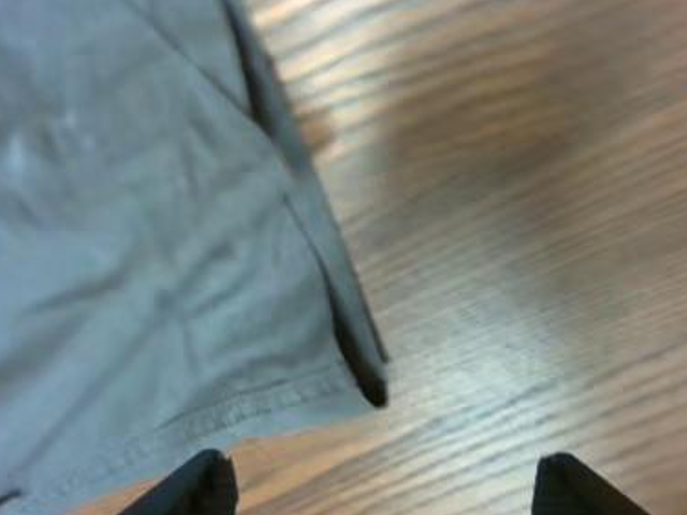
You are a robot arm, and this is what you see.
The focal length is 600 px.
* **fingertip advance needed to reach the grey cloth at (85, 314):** 5.3 inches
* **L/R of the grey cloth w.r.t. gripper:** Left
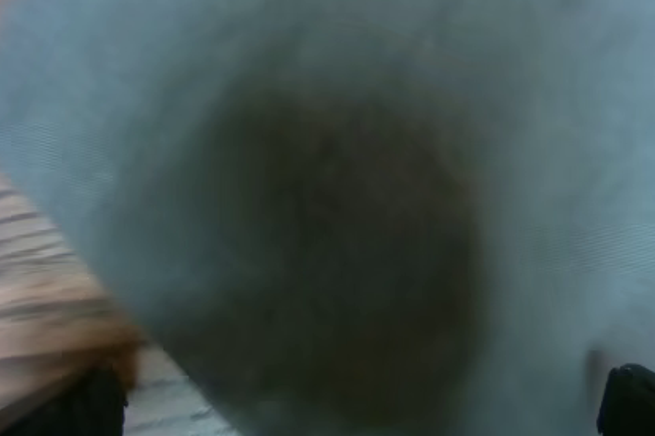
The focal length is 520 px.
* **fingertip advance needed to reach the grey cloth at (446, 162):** 1.1 inches
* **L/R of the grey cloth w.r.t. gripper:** Right
